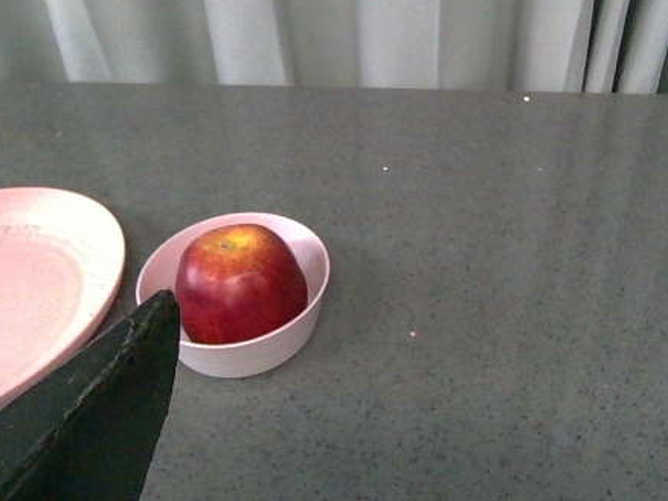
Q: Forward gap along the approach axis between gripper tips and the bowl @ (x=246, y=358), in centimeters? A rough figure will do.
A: 17
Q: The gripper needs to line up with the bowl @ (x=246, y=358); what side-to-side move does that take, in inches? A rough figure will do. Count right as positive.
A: -3
